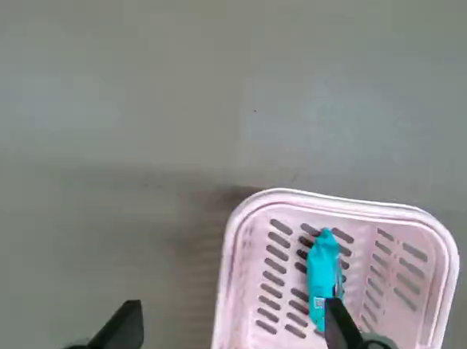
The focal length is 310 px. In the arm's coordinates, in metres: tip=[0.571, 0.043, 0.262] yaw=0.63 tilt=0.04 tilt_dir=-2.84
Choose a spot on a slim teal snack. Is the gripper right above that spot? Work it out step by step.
Slim teal snack: at (324, 268)
Spot straight below the gripper: (255, 213)
Error right in the image ≈ 0.084 m
Error up in the image ≈ -0.058 m
Image right, in the arm's axes = (cos(yaw), sin(yaw)) = (cos(0.63), sin(0.63)) = (0.808, 0.589)
Image up, in the arm's axes = (-sin(yaw), cos(yaw)) = (-0.589, 0.808)
Move = error right · image right + error up · image up = 0.084 · (0.808, 0.589) + (-0.058) · (-0.589, 0.808) = (0.102, 0.003) m
Goal = tip + move = (0.571, 0.043) + (0.102, 0.003) = (0.673, 0.046) m
Distance to move = √(0.102² + 0.003²) = 0.102 m
Lined up (within 0.02 m)? 0.102 ≥ 0.02, so no
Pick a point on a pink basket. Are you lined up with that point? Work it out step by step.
Pink basket: at (400, 258)
Spot straight below the gripper: (255, 213)
Error right in the image ≈ 0.156 m
Error up in the image ≈ -0.033 m
Image right, in the arm's axes = (cos(yaw), sin(yaw)) = (cos(0.63), sin(0.63)) = (0.808, 0.589)
Image up, in the arm's axes = (-sin(yaw), cos(yaw)) = (-0.589, 0.808)
Move = error right · image right + error up · image up = 0.156 · (0.808, 0.589) + (-0.033) · (-0.589, 0.808) = (0.145, 0.065) m
Goal = tip + move = (0.571, 0.043) + (0.145, 0.065) = (0.716, 0.108) m
Distance to move = √(0.145² + 0.065²) = 0.159 m
Lined up (within 0.02 m)? 0.159 ≥ 0.02, so no
